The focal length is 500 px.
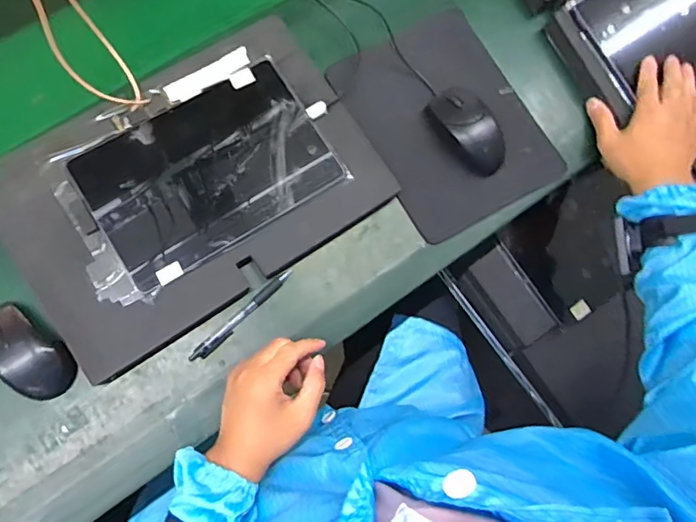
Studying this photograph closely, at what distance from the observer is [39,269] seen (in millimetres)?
489

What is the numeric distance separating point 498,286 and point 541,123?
0.217m

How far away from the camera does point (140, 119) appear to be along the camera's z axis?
1.744 feet

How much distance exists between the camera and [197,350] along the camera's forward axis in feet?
1.671

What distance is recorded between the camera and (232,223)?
519 mm

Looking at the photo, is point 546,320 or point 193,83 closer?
point 193,83

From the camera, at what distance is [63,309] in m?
0.481

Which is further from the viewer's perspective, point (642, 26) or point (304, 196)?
point (642, 26)

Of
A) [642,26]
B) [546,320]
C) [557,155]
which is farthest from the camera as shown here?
[642,26]

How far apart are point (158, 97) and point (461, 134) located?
348 millimetres

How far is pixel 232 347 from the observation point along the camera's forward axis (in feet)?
1.709

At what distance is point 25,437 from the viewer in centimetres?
46.9

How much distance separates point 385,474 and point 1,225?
451 mm

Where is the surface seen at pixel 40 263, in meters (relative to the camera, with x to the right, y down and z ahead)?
(-0.317, 0.002, 0.489)

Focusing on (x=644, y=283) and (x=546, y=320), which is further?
(x=546, y=320)

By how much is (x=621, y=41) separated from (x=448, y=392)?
0.933m

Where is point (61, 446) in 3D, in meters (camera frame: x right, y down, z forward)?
(-0.285, 0.185, 0.473)

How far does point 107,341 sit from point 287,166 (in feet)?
0.850

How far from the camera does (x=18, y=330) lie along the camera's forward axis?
0.470 m

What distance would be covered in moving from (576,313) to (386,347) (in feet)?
0.857

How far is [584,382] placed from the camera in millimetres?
681

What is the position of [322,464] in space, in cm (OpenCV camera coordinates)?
(-2.3, 18.1, 44.1)

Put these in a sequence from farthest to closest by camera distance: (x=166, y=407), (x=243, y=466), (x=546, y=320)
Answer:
(x=546, y=320) → (x=166, y=407) → (x=243, y=466)
